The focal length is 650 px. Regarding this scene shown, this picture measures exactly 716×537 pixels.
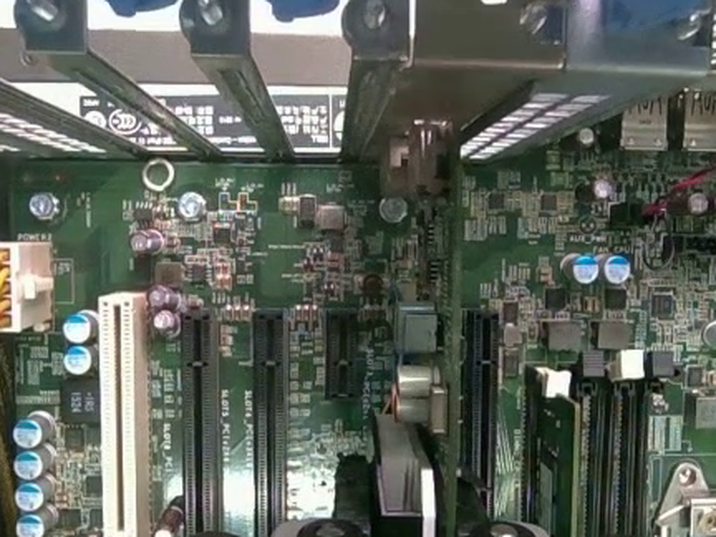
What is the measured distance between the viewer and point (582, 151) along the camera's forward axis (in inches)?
7.60

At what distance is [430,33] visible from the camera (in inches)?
3.32

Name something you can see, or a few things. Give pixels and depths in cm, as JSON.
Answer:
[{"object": "motherboard", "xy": [309, 231], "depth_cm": 19.2}, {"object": "gpu", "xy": [405, 527], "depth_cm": 11.7}]

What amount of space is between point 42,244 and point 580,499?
17.5 cm

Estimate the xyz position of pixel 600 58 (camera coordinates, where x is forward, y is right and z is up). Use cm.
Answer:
(8.4, 3.2, 2.7)

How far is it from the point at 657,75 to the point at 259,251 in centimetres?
12.8

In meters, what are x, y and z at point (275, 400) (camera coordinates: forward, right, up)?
(0.192, -0.024, -0.039)

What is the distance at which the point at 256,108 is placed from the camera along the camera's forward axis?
0.120 m

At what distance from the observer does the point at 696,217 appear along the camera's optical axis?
0.640 ft

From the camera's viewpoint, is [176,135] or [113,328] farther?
[113,328]

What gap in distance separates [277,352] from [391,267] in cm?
4.2

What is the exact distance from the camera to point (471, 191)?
0.194 meters

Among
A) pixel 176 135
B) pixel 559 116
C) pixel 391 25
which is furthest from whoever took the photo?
pixel 176 135

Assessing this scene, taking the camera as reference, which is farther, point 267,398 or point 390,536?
point 267,398

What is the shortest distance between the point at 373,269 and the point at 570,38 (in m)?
0.116

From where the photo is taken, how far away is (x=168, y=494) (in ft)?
0.633

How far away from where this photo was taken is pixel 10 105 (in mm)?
116

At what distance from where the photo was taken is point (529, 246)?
195mm
